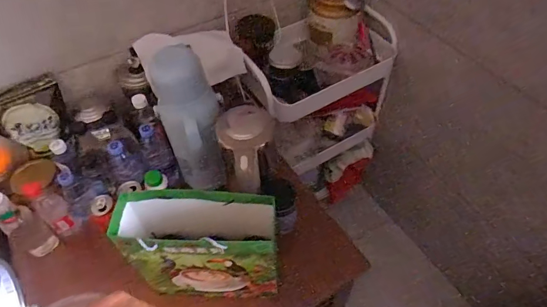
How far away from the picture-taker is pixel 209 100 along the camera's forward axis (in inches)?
29.94

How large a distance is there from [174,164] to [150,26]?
40.0cm

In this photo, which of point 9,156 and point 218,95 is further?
point 9,156

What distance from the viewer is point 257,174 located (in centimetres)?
74.6

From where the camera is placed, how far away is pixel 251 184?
2.322 feet

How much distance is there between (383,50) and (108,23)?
2.519 feet

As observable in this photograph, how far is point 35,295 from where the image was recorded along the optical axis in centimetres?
87.2

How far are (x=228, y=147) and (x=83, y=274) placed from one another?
51.3cm

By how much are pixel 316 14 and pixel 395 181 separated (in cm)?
58.2

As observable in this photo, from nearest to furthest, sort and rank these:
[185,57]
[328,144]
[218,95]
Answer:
1. [185,57]
2. [218,95]
3. [328,144]

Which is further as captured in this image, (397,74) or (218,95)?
(397,74)

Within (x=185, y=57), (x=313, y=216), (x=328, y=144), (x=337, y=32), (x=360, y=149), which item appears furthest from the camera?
(x=360, y=149)

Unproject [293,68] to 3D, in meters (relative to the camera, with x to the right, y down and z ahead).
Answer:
(0.055, -0.233, 1.024)

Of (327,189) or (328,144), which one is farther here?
(327,189)

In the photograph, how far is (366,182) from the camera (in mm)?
1340

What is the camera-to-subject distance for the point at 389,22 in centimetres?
106.3

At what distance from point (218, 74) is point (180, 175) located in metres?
0.28

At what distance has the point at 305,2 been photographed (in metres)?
1.00

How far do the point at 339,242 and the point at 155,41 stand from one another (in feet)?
2.13

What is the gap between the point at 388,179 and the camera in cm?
123.7

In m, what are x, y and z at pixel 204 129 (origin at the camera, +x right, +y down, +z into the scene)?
(-0.141, -0.049, 0.764)

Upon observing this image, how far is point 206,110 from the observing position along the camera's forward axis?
2.495 ft

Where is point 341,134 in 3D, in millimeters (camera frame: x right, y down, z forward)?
(219, -62, 1190)
